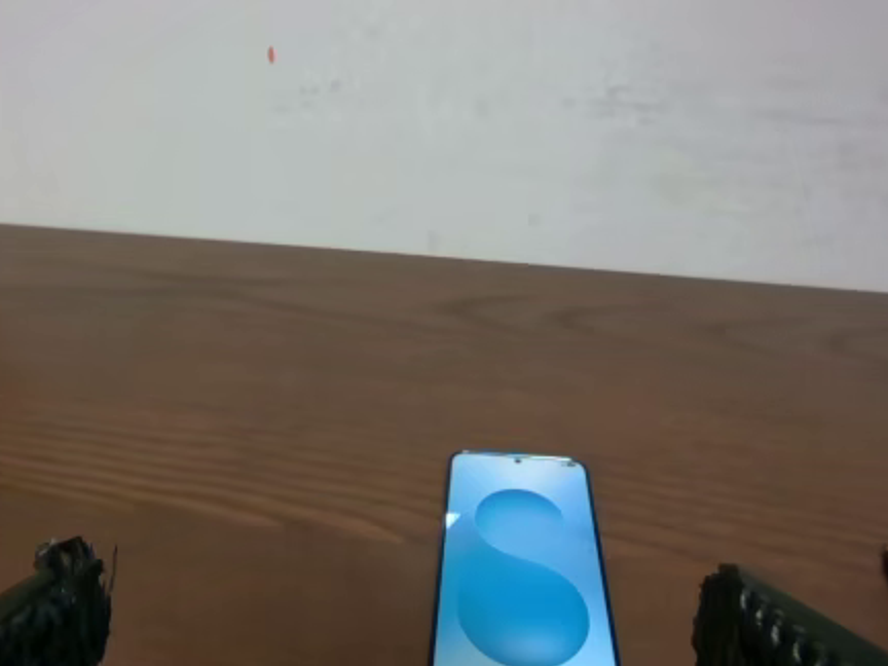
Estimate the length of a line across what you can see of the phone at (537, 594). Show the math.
Actual size ≈ 7.3 cm
Edge pixels: (438, 593), (604, 595)
Size in the image = √((604 − 438)² + (595 − 593)²) = 166 px
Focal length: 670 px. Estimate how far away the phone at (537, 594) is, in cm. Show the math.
Distance from the camera = focal length × actual size ÷ size in the image = 670 × 7.3 ÷ 166 = 29.5 cm
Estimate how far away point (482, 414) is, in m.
0.42
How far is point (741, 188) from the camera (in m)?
0.56
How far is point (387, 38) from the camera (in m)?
0.53
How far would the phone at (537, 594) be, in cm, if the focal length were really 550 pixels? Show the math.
Distance from the camera = focal length × actual size ÷ size in the image = 550 × 7.3 ÷ 166 = 24.2 cm
